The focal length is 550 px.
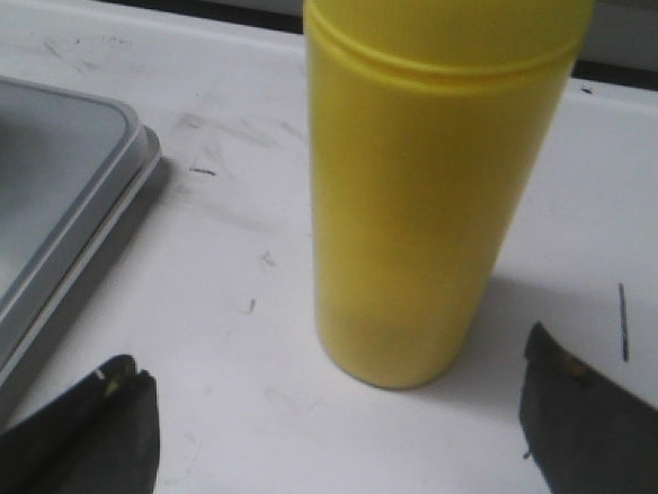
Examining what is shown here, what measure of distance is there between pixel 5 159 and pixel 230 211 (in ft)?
0.328

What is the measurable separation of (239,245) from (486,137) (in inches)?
6.36

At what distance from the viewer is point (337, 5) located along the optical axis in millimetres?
110

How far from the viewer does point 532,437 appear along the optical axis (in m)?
0.111

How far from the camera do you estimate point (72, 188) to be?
0.234 meters

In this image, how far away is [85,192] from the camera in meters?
0.233

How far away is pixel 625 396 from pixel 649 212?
0.737 feet

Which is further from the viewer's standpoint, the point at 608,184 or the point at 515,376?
the point at 608,184

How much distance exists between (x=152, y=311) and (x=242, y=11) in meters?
0.236

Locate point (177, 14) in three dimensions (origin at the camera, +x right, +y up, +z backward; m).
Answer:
(-0.105, 0.161, -0.383)

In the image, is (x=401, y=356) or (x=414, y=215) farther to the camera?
(x=401, y=356)

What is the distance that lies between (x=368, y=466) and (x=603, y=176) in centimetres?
19.8

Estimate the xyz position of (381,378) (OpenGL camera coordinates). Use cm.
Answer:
(2.0, -5.0, -21.4)

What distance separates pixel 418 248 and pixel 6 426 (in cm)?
16.7

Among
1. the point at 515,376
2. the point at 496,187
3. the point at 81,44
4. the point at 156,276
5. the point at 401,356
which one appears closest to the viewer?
the point at 496,187

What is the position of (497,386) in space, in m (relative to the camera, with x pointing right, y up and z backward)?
(0.067, -0.055, -0.222)

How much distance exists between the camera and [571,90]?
337mm

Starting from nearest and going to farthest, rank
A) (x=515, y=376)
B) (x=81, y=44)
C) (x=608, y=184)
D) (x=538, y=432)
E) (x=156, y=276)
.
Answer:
(x=538, y=432)
(x=515, y=376)
(x=156, y=276)
(x=608, y=184)
(x=81, y=44)

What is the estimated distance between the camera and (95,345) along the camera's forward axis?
0.229 meters

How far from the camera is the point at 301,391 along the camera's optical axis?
0.219 metres

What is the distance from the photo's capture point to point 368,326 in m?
0.190

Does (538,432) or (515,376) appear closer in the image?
(538,432)

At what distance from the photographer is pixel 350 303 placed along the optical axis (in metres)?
0.185
